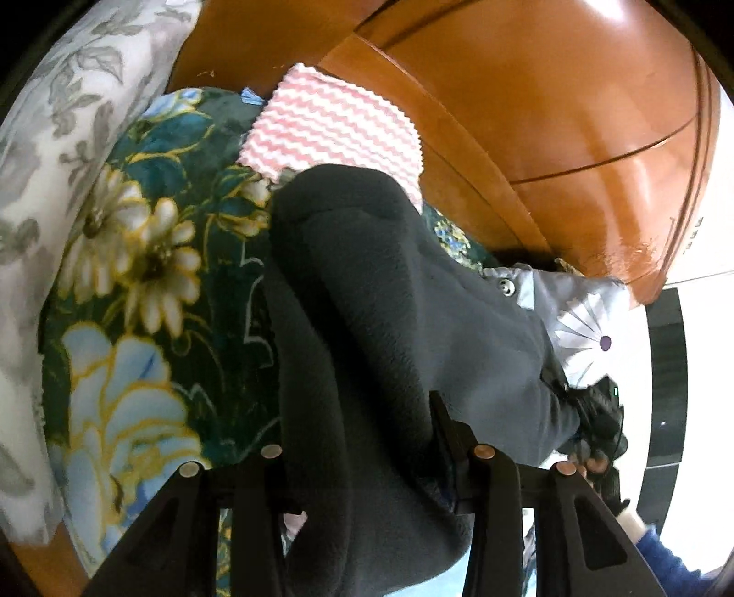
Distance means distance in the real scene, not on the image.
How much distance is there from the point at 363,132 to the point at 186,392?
285 mm

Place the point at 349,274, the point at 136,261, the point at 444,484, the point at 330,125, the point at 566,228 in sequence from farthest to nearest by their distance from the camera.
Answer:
the point at 566,228 > the point at 330,125 > the point at 136,261 > the point at 349,274 > the point at 444,484

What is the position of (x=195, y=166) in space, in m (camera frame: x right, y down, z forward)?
(-0.123, -0.109, 0.146)

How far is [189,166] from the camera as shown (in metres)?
0.14

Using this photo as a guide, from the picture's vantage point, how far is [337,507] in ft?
0.22

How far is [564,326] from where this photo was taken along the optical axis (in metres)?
0.45

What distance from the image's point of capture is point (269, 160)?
0.624 feet

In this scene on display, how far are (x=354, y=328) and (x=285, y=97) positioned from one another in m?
0.25

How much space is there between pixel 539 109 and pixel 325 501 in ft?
1.14

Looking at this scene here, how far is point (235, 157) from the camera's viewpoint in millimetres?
171

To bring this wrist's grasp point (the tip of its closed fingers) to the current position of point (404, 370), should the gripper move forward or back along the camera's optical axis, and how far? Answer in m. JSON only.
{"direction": "back", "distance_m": 0.037}

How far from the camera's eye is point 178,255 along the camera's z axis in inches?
5.63

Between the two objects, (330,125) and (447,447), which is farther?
(330,125)

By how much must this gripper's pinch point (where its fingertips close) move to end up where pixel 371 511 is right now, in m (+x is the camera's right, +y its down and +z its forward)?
(0.000, 0.026, -0.055)

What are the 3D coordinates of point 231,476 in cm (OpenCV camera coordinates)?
(-4.2, 4.7, 6.9)

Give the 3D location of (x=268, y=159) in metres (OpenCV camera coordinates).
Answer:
(-0.083, -0.131, 0.189)

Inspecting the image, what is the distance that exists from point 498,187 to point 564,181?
102mm

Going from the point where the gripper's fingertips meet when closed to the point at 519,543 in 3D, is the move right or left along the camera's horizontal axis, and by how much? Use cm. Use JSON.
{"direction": "right", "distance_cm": 3.3}

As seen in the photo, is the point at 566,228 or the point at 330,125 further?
the point at 566,228

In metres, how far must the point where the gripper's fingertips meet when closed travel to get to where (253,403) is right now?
0.10

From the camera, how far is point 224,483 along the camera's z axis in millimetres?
65

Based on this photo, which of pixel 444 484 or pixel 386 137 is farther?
pixel 386 137

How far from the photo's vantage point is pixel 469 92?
0.19 metres

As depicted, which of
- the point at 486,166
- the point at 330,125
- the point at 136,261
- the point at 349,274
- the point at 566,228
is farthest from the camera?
the point at 566,228

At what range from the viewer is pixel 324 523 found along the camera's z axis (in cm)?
6.2

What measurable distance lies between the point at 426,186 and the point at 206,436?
0.40 metres

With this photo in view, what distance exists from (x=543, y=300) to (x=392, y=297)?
514 millimetres
